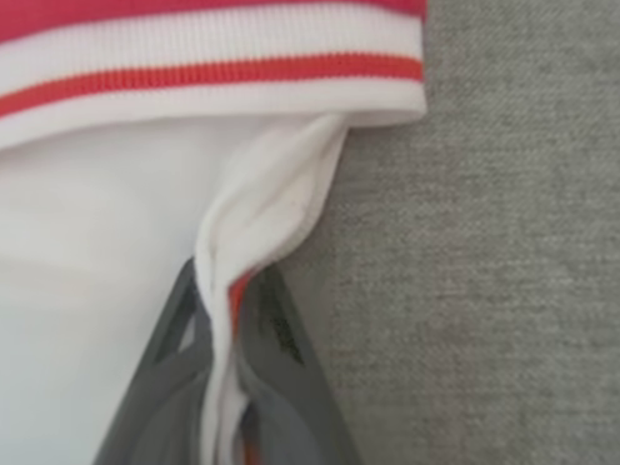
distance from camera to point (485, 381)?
Close to 0.095 meters.

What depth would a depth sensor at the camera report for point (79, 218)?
Roughly 0.103 meters from the viewpoint.

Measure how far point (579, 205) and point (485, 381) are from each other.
Approximately 0.033 meters.

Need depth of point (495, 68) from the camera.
About 0.112 meters.

